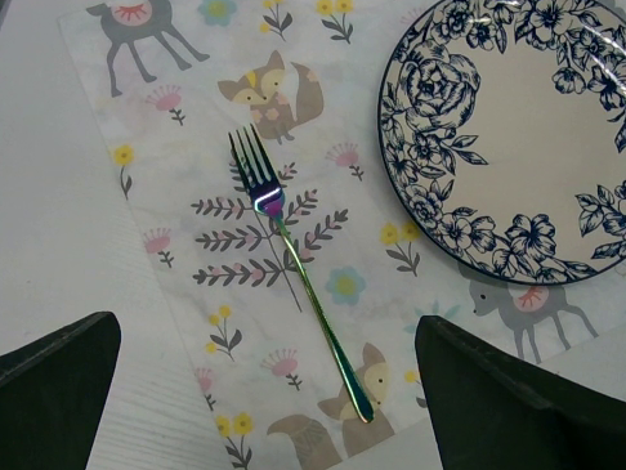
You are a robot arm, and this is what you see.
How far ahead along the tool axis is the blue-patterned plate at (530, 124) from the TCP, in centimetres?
About 22.4 cm

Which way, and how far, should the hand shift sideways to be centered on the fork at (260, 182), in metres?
Left by 0.012 m

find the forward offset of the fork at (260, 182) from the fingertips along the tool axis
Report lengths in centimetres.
About 17.8 cm

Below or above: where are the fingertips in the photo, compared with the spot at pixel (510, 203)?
Below

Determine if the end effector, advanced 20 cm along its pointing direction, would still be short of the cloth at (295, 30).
Yes

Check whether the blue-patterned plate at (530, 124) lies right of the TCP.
Yes

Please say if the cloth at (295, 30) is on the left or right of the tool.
Right

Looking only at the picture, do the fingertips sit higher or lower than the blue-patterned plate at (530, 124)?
Lower

